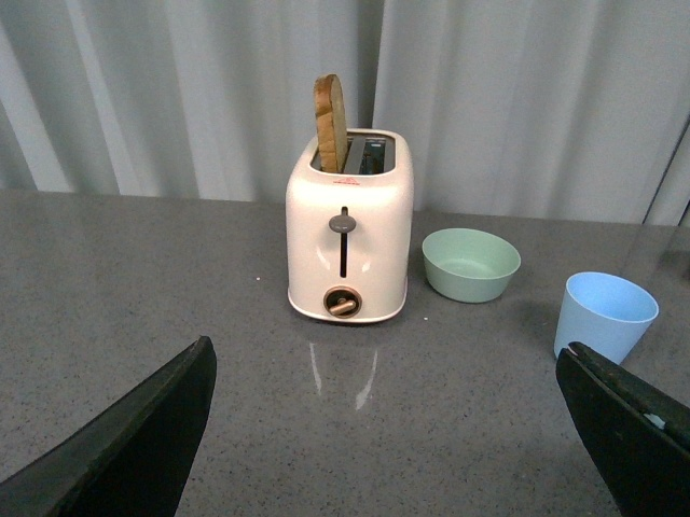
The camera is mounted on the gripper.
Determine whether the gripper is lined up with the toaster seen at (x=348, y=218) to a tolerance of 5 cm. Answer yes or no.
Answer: no
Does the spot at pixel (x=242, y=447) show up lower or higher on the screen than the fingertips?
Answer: The spot at pixel (x=242, y=447) is lower in the image.
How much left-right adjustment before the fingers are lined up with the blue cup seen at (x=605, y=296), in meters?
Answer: Best guess: 0.258 m to the right.
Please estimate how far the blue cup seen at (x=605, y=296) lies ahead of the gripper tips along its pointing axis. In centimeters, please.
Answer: About 28.3 cm along the axis.
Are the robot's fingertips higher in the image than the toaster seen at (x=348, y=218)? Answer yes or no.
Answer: No.
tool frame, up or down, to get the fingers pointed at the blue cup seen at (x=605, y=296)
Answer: Move the gripper down.
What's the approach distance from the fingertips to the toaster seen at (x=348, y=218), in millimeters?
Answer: 275 mm forward.
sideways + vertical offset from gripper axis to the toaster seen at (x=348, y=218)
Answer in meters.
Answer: Move the gripper 0.005 m to the left and 0.086 m down.
